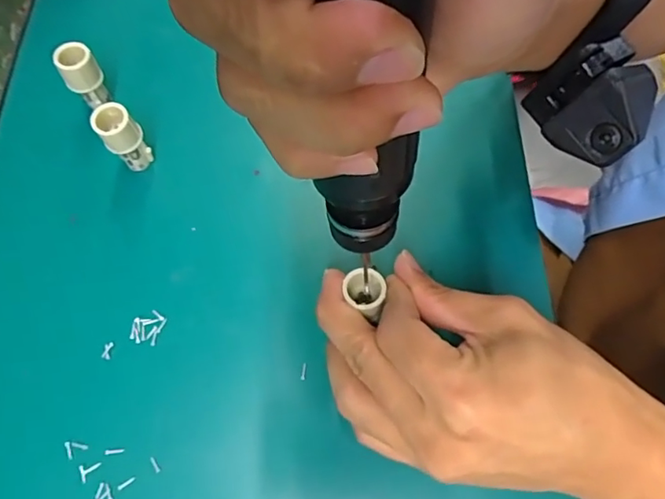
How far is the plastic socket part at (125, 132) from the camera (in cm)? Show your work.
Opposite edges: (98, 106), (147, 167)
Actual size ≈ 4.2 cm
Apparent size = √((147 - 98)² + (167 - 106)²) = 78 px
Focal length ≈ 550 px
Distance from the camera = focal length · actual size / apparent size = 550 · 4.2 / 78 = 29.6 cm
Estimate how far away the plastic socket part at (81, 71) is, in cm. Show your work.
Opposite edges: (63, 43), (99, 105)
Actual size ≈ 4.1 cm
Apparent size = √((99 - 63)² + (105 - 43)²) = 72 px
Distance from the camera = focal length · actual size / apparent size = 550 · 4.1 / 72 = 31.3 cm
